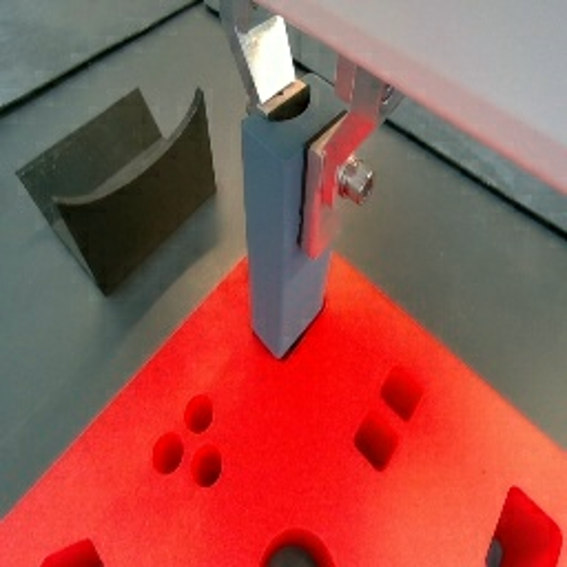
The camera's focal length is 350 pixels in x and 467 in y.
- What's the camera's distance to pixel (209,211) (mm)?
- The depth is 307 mm.
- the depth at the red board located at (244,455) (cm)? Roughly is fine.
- Close to 17 cm.
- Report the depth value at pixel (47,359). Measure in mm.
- The camera is 244 mm from pixel (47,359).
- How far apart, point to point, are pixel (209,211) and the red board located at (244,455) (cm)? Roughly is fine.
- ~18 cm
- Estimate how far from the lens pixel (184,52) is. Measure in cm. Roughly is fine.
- I'd estimate 42 cm.
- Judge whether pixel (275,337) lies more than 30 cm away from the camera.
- No
